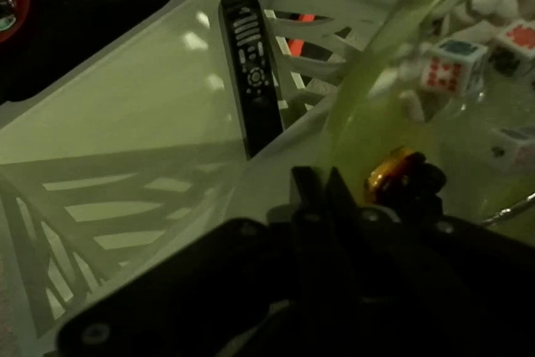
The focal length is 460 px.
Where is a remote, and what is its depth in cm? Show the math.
Position in the image: (249, 55)
Edges: (233, 77), (271, 69)
Apparent span = √((271 − 233)² + (77 − 69)²) = 39 px
Real span ≈ 5.3 cm
Depth = focal length × real span ÷ apparent span = 460 × 5.3 ÷ 39 = 62.5 cm
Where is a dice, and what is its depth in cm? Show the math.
Position in the image: (451, 74)
Edges: (448, 94), (458, 39)
Apparent span = √((458 − 448)² + (94 − 39)²) = 56 px
Real span ≈ 2.0 cm
Depth = focal length × real span ÷ apparent span = 460 × 2.0 ÷ 56 = 16.4 cm
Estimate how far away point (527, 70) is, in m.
0.173
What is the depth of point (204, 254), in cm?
11.0
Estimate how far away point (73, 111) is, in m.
0.538
